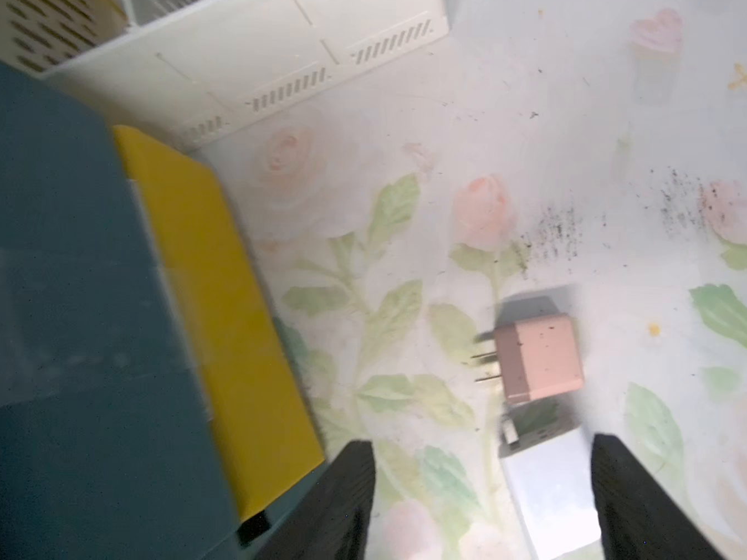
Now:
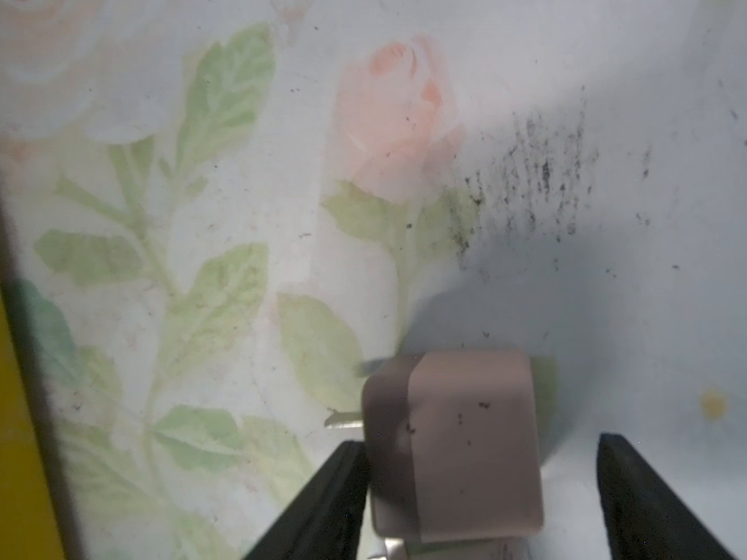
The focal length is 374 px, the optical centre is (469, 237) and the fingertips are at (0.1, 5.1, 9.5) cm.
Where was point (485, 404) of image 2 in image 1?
[552, 327]
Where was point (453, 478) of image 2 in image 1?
[541, 364]
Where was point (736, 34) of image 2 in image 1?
[633, 162]
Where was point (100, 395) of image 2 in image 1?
[323, 378]
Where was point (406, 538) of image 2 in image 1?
[523, 395]
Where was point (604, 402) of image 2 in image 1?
[603, 335]
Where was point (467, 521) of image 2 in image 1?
[549, 383]
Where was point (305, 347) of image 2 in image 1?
[445, 331]
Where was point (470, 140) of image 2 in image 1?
[521, 218]
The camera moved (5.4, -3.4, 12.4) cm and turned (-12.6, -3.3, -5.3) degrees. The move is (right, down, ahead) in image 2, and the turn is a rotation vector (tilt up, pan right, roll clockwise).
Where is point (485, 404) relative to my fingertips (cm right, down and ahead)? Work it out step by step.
In image 1: (552, 327)
Lens distortion: small
With the camera's turn undone = (552, 327) rotated by (12.6, 3.3, 5.3) degrees = (567, 252)
Shift in y = 252 - 404 = -152 px
Pixels from centre = 252 - 237 = 15 px
Depth = (focal length * move down - pixels from centre * move ahead) / shift = (374 * (-3.4) - 15 * 12.4) / (-152) = (-1271.6 - 186) / (-152) = -1457.6 / (-152) = 9.6 cm
Right of the camera ~ 0.4 cm
Down from the camera ~ 4.0 cm
From the fingertips = (right, down, depth) - fingertips = (0.4, 4.0, 9.6) - (0.1, 5.1, 9.5) = (0.3, -1.1, 0.1) cm
Between the fingers? maybe
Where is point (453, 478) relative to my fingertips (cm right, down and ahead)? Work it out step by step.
In image 1: (541, 364)
Lens distortion: small
With the camera's turn undone = (541, 364) rotated by (12.6, 3.3, 5.3) degrees = (552, 285)
Shift in y = 285 - 478 = -193 px
Pixels from centre = 285 - 237 = 48 px
Depth = (focal length * move down - pixels from centre * move ahead) / shift = (374 * (-3.4) - 48 * 12.4) / (-193) = (-1271.6 - 595.2) / (-193) = -1866.8 / (-193) = 9.7 cm
Right of the camera ~ -0.4 cm
Down from the camera ~ 5.8 cm
From the fingertips = (right, down, depth) - fingertips = (-0.4, 5.8, 9.7) - (0.1, 5.1, 9.5) = (-0.5, 0.7, 0.2) cm
Between the fingers? yes
